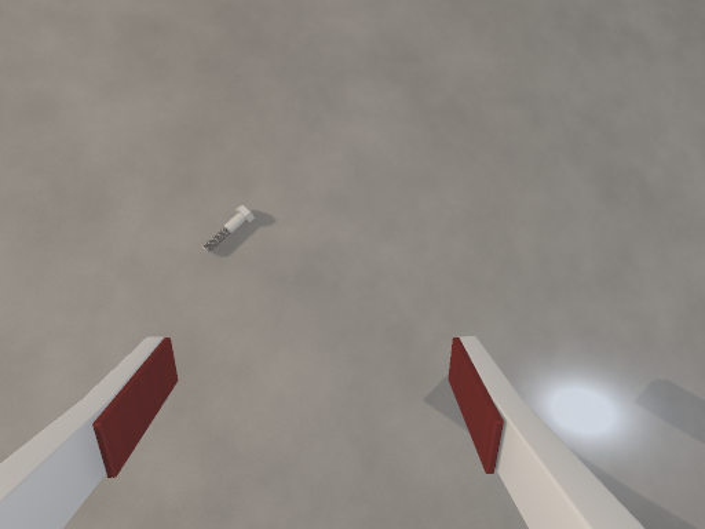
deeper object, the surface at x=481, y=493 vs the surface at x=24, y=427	the surface at x=481, y=493
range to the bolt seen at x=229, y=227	20.8 centimetres
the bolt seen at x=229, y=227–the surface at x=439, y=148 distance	14.6 centimetres
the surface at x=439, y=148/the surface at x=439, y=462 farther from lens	the surface at x=439, y=148
